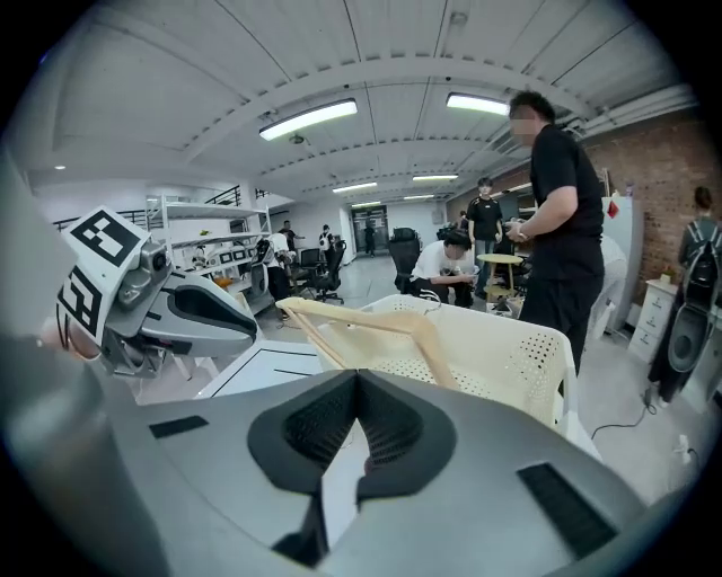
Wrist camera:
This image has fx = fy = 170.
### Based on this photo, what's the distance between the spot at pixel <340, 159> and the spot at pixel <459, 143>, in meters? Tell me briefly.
Close to 2.65 m.

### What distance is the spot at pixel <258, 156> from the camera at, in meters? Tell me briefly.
Approximately 2.62 m.

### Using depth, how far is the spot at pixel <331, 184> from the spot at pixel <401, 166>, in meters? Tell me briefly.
Around 2.29 m, point to point.

